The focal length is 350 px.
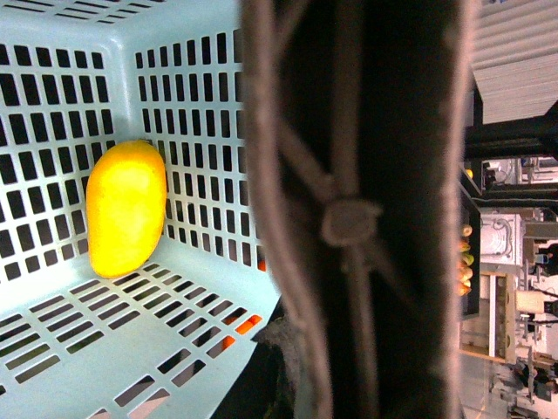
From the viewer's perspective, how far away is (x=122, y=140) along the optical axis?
29.6 cm

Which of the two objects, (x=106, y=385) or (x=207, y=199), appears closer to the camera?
(x=106, y=385)

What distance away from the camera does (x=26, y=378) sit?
221mm

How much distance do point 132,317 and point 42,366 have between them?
63mm

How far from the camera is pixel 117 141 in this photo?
0.293 m

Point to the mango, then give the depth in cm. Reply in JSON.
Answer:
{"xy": [126, 209], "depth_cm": 28.3}

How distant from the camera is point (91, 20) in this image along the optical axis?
0.248m

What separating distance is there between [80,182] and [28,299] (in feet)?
0.339

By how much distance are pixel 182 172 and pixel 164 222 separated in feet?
0.213

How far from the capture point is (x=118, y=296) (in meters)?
0.295

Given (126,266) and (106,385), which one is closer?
(106,385)

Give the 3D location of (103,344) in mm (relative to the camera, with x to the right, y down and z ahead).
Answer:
(-125, 93, 245)

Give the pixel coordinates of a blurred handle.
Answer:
(366,219)

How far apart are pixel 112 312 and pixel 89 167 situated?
124mm

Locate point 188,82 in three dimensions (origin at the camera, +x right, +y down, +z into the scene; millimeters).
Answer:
(-67, -98, 260)

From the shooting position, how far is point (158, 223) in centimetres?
30.8

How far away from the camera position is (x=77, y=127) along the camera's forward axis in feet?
0.920

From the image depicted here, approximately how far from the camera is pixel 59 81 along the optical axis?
0.877ft
